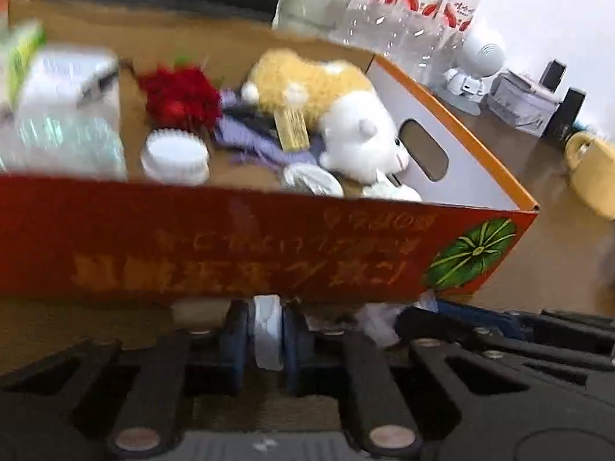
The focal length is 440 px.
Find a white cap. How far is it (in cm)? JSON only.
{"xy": [176, 157], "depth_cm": 24.9}
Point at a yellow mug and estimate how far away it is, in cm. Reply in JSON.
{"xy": [606, 175], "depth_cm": 44.9}
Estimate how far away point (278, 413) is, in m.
0.161
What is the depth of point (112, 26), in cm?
30.0
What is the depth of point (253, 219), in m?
0.158
